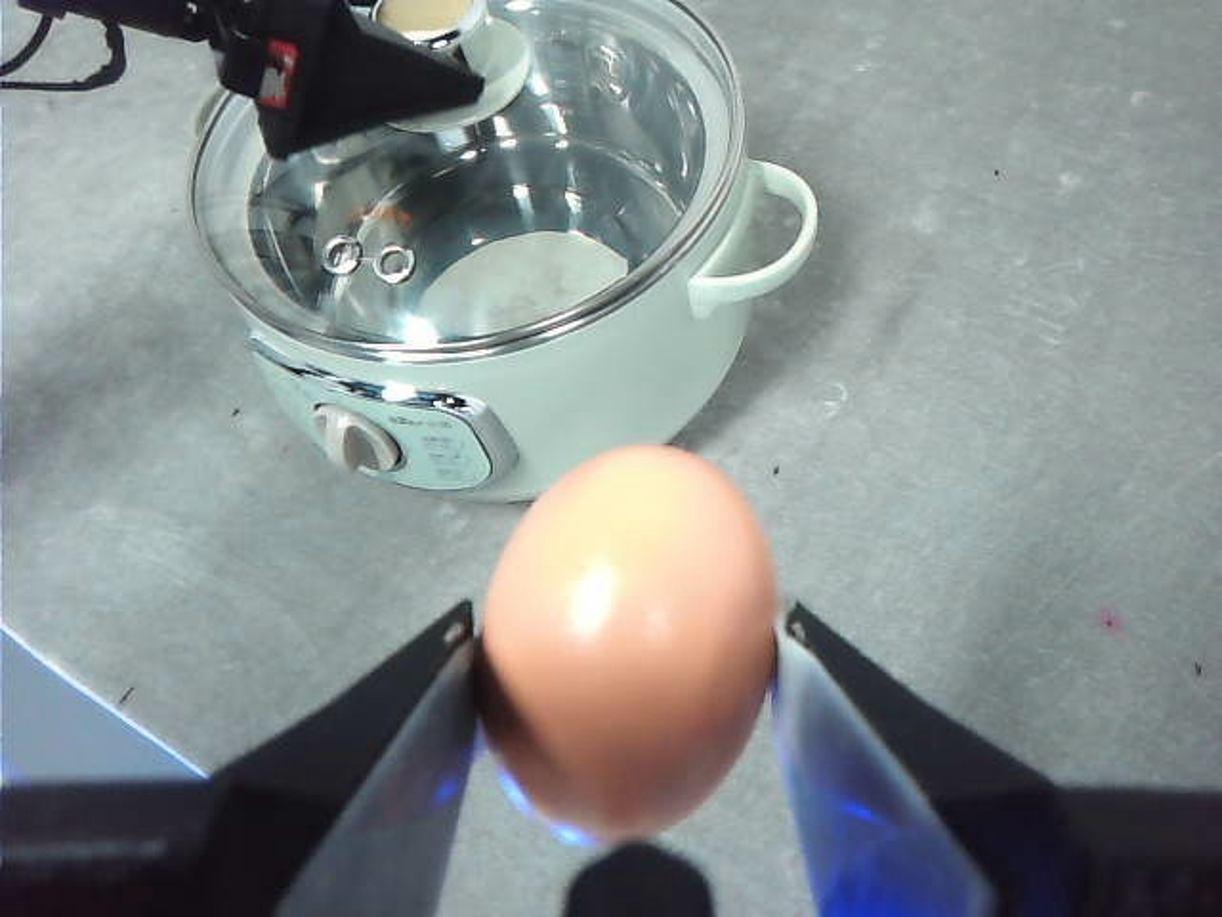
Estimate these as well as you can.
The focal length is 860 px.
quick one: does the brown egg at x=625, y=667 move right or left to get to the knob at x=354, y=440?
Left.
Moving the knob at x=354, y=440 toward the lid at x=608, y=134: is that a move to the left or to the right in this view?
Right.
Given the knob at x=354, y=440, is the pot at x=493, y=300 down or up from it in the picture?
Up.
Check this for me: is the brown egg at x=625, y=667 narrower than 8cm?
Yes.
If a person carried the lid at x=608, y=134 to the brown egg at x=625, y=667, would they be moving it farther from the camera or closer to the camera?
Closer.
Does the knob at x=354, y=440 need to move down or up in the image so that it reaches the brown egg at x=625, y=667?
Down.
